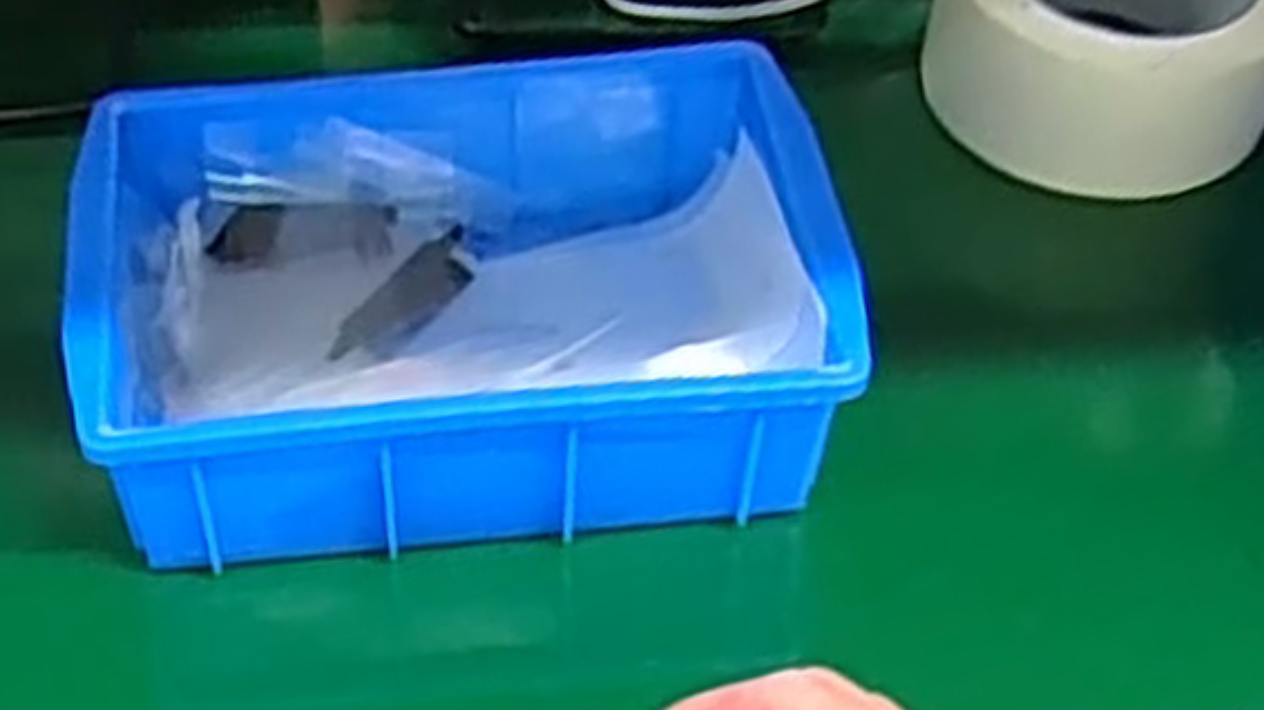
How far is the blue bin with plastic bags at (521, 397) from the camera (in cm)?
49.4
